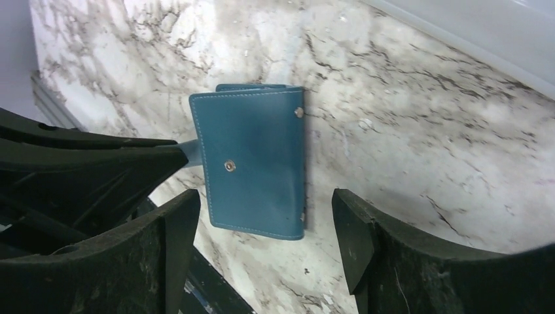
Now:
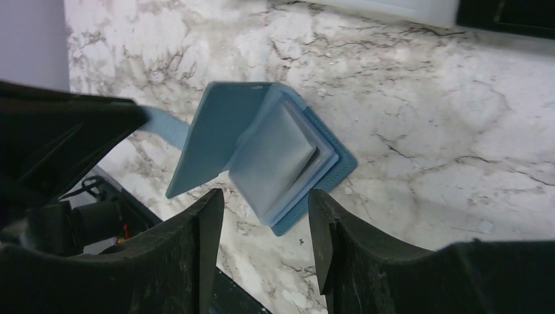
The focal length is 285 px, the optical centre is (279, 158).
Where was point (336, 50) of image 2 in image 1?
[398, 77]
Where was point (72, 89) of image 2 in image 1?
[34, 15]
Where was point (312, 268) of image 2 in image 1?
[314, 298]
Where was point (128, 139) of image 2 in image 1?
[107, 96]
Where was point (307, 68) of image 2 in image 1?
[351, 87]
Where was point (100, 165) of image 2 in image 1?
[74, 115]
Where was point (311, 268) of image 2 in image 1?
[313, 298]
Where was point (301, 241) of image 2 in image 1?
[306, 271]
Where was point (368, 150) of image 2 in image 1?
[410, 209]
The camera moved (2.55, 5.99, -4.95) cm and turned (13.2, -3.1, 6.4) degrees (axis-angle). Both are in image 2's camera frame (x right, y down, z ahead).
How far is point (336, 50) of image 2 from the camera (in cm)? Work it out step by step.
Match in image 1: (398, 77)
Lens distortion: small
Without the rotation = (398, 77) rotated by (-13.2, 3.1, -6.4) degrees = (405, 130)
Parallax in y = 130 − 50 = 80 px
Pixels from centre = 130 − 158 = -28 px
Depth = (focal length × move down − pixels from centre × move ahead) ÷ parallax = (285 × 5.99 − (-28) × (-4.95)) ÷ 80 = (1707.15 − 138.6) ÷ 80 = 1568.55 ÷ 80 = 19.6 cm
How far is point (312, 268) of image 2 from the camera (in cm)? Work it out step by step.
Match in image 1: (314, 298)
Lens distortion: small
Without the rotation = (314, 298) rotated by (-13.2, 3.1, -6.4) degrees = (359, 387)
Parallax in y = 387 − 268 = 119 px
Pixels from centre = 387 − 158 = 229 px
Depth = (focal length × move down − pixels from centre × move ahead) ÷ parallax = (285 × 5.99 − 229 × (-4.95)) ÷ 119 = (1707.15 − (-1133.55)) ÷ 119 = 2840.7 ÷ 119 = 23.9 cm
